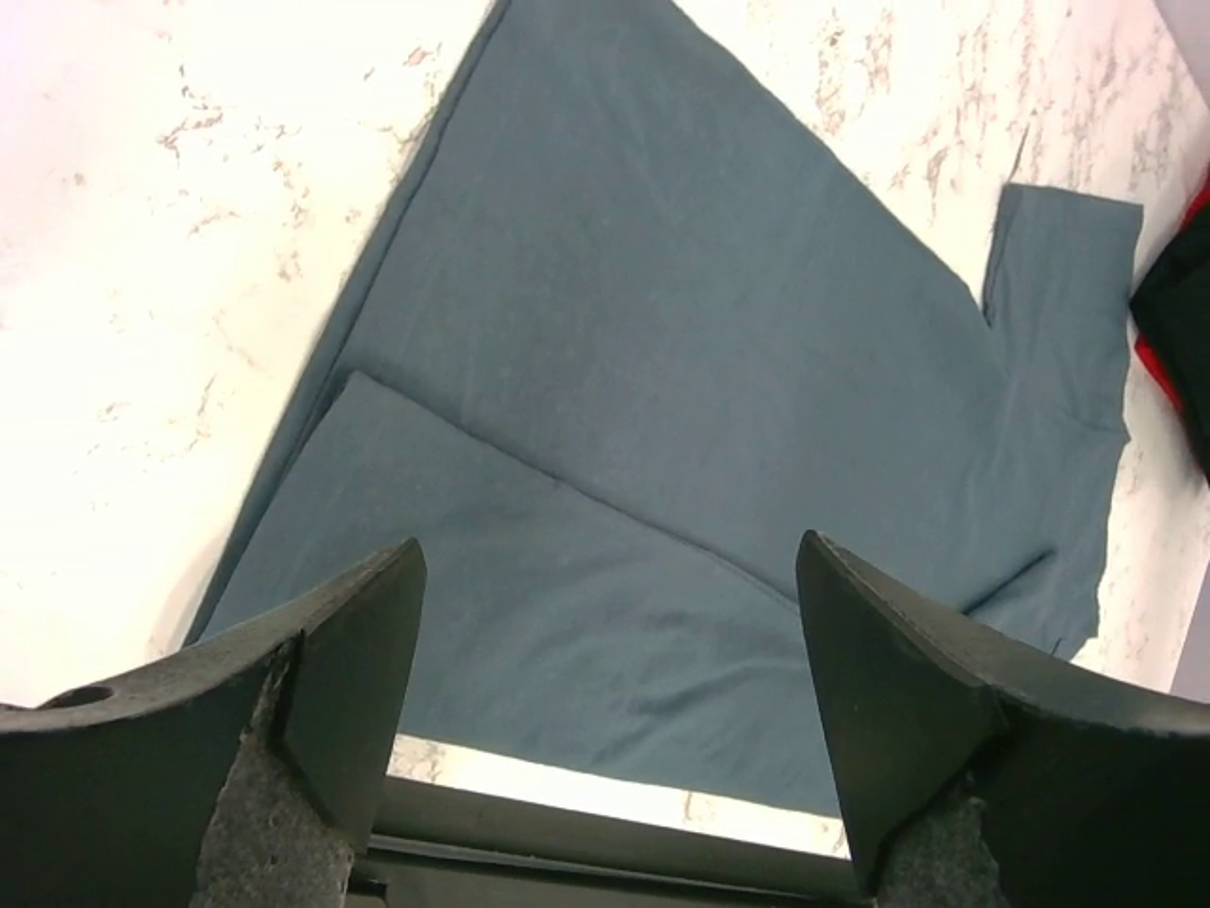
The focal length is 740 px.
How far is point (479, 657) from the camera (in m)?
0.336
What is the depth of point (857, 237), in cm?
43.5
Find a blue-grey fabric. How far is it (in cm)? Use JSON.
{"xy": [656, 350], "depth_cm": 36.9}
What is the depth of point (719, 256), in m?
0.383
